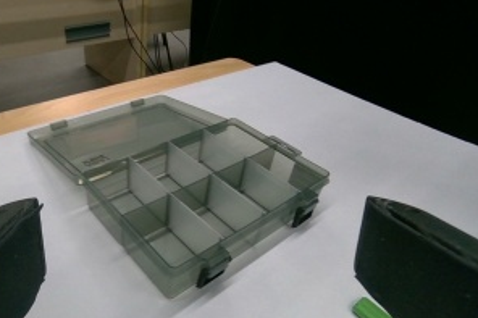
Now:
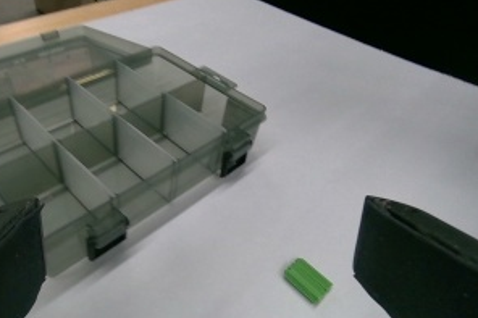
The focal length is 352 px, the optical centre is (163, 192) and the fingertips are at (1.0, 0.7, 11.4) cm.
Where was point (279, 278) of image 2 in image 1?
[349, 312]
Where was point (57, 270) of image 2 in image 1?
[174, 293]
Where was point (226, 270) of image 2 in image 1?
[305, 303]
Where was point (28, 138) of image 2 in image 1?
[135, 187]
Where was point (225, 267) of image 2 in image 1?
[303, 300]
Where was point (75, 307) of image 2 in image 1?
out of view
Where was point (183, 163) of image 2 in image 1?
[268, 216]
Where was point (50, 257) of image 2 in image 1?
[174, 282]
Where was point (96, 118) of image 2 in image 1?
[194, 175]
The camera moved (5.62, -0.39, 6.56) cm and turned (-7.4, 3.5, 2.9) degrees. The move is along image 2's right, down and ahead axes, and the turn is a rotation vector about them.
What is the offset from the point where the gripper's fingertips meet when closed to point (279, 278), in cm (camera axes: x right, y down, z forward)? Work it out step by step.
Same point in image 1: (349, 312)
Lens distortion: small
With the camera's turn undone = (349, 312) rotated by (7.4, -3.5, -2.9) degrees = (321, 252)
Parallax in x = 321 - 279 = 42 px
Pixels from centre = 321 - 163 = 158 px
Depth = (focal length * move right - pixels from centre * move ahead) / parallax = (352 * 5.62 - 158 * 6.56) / 42 = (1978.24 - 1036.48) / 42 = 941.76 / 42 = 22.4 cm
Right of the camera = (x - centre x) * depth / focal length = (279 - 163) * 22.4 / 352 = 7.4 cm
Down from the camera = (y - centre y) * depth / focal length = (278 - 192) * 22.4 / 352 = 5.5 cm
From the fingertips = (right, down, depth) - fingertips = (7.4, 5.5, 22.4) - (1.0, 0.7, 11.4) = (6.4, 4.8, 11.0) cm
If I closed now, would that point be between the fingertips? no
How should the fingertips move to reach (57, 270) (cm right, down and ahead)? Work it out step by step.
Same point in image 1: (174, 293)
Lens distortion: small
With the camera's turn undone = (174, 293) rotated by (7.4, -3.5, -2.9) degrees = (156, 245)
Parallax in x = 156 - 57 = 99 px
Pixels from centre = 156 - 163 = -7 px
Depth = (focal length * move right - pixels from centre * move ahead) / parallax = (352 * 5.62 - (-7) * 6.56) / 99 = (1978.24 - (-45.92)) / 99 = 2024.16 / 99 = 20.4 cm
Right of the camera = (x - centre x) * depth / focal length = (57 - 163) * 20.4 / 352 = -6.1 cm
Down from the camera = (y - centre y) * depth / focal length = (270 - 192) * 20.4 / 352 = 4.5 cm
From the fingertips = (right, down, depth) - fingertips = (-6.1, 4.5, 20.4) - (1.0, 0.7, 11.4) = (-7.1, 3.8, 9.0) cm
If I closed now, would that point be between the fingertips? no
